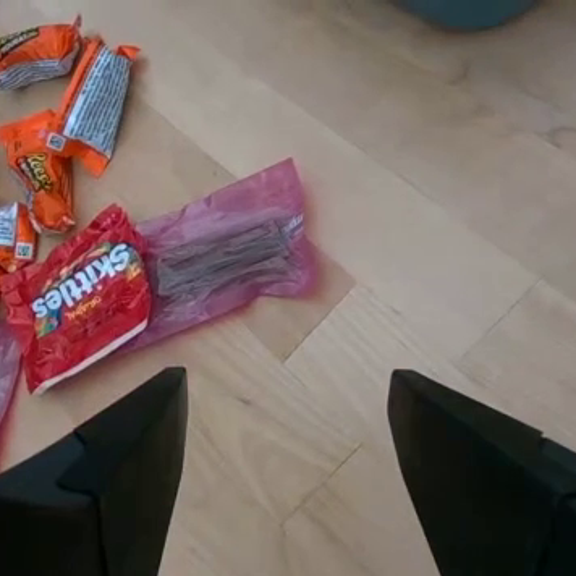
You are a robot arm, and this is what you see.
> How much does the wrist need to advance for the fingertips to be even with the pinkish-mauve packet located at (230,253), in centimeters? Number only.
14
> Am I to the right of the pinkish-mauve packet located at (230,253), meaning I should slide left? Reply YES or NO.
YES
